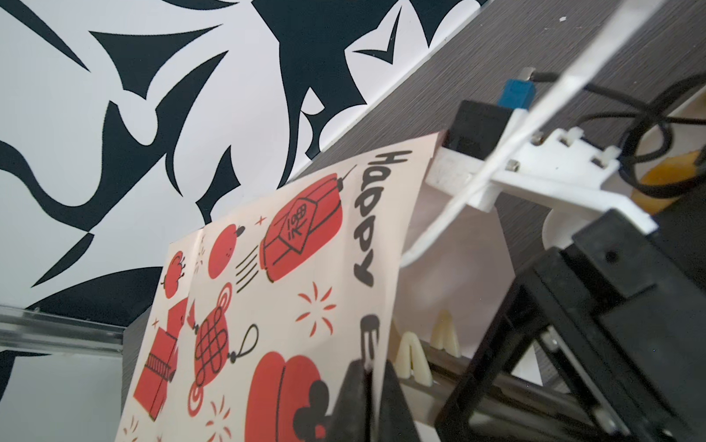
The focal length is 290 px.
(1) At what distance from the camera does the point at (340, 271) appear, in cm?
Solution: Estimated at 11.1 cm.
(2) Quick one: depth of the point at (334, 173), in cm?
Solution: 13.8 cm, roughly.
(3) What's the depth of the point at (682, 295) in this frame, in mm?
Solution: 67 mm from the camera.
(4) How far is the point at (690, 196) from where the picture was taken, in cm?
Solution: About 8.9 cm.
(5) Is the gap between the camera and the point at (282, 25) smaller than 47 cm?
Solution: yes
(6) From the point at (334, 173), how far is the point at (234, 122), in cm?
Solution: roughly 30.5 cm
